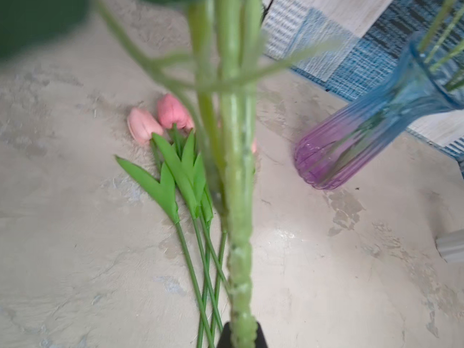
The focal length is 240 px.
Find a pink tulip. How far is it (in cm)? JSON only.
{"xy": [142, 125], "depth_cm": 29.8}
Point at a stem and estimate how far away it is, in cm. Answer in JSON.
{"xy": [178, 228], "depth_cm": 29.4}
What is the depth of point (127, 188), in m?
0.292
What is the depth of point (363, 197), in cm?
48.2
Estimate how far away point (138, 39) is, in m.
0.384
